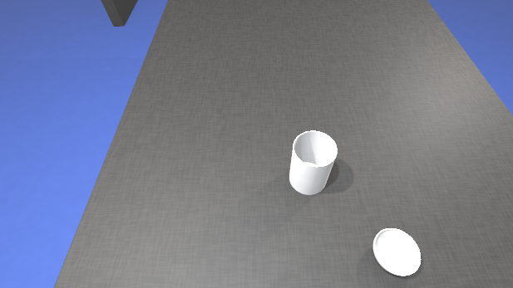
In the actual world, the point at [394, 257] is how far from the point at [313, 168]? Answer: roughly 0.240 m
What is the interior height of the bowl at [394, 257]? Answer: roughly 0.022 m
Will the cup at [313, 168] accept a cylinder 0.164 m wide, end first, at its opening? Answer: no
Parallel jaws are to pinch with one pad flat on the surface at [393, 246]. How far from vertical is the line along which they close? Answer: roughly 0 degrees
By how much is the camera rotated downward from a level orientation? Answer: roughly 55 degrees
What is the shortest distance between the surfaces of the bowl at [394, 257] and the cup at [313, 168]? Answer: roughly 0.143 m
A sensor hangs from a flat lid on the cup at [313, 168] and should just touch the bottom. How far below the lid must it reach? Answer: roughly 0.124 m
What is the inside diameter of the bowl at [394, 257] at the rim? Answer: roughly 0.082 m
